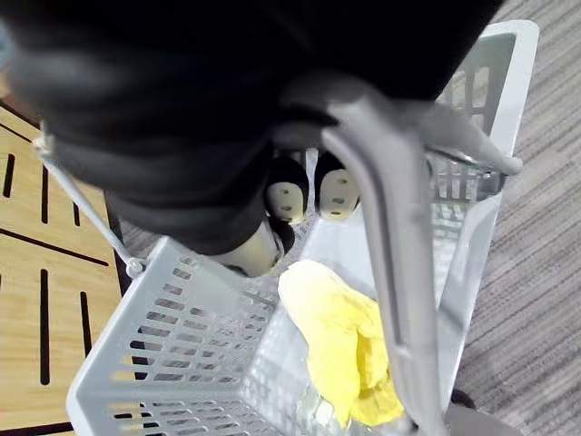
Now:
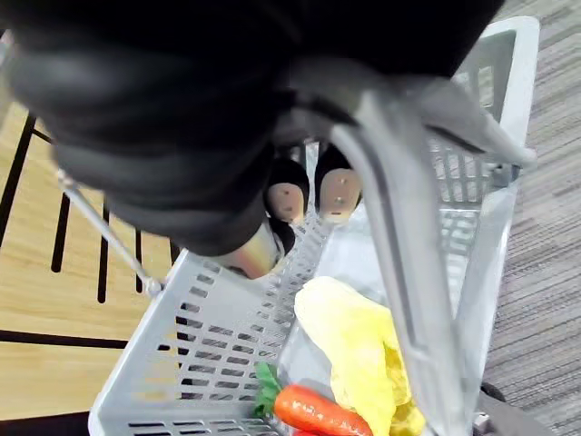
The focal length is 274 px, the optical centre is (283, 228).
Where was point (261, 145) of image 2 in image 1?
on the gripper
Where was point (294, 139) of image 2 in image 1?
on the gripper
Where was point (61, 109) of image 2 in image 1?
on the gripper
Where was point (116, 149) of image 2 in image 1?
on the gripper
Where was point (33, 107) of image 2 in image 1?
on the gripper
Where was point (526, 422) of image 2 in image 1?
out of view
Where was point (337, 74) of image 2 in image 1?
on the gripper
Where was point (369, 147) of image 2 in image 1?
on the gripper
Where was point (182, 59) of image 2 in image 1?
on the gripper
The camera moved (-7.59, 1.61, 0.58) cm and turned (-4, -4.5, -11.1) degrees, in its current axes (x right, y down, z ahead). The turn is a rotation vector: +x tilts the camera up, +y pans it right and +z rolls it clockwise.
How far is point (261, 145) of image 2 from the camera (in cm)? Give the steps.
Same point in image 1: it moves with the camera, so can't triangulate
Depth ≈ 6.2 cm
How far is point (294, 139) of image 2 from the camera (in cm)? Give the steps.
Same point in image 1: it moves with the camera, so can't triangulate
Depth ≈ 6.4 cm
